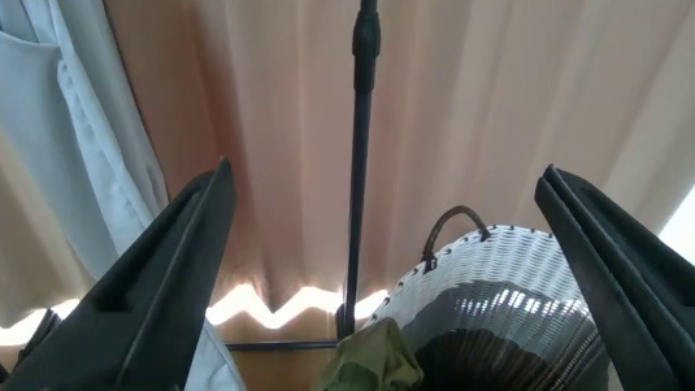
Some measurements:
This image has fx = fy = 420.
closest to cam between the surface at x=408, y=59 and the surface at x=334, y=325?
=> surface at x=408, y=59
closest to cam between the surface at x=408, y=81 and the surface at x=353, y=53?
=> surface at x=353, y=53
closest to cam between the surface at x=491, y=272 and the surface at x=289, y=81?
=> surface at x=289, y=81
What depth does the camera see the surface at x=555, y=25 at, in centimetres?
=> 75.0
